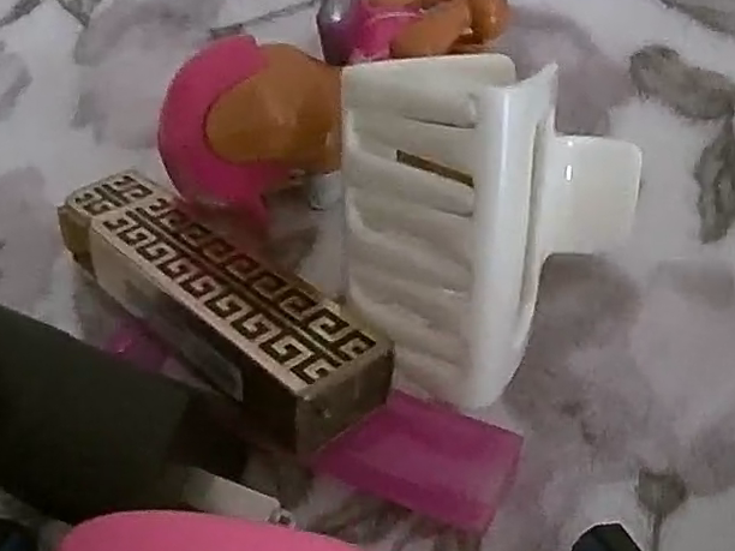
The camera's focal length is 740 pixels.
### To stop the white plastic hair clip from being pushed sideways into the pink-haired doll, which side of the white plastic hair clip should a stopper go on, right or left, as the camera sees it?
left

### If this shot were printed on clear film and looked at from the front, would the pink-haired doll appear on the left or right of the white plastic hair clip?
left

### Suppose another picture is butted against this photo's right edge. Is the gold key-pattern case located at (232,317) nearer that shared border than the opposite edge?
no

### If you crop this photo from the bottom edge upward, is the pink-haired doll the last of the two to be cut away, compared with the white plastic hair clip?
yes

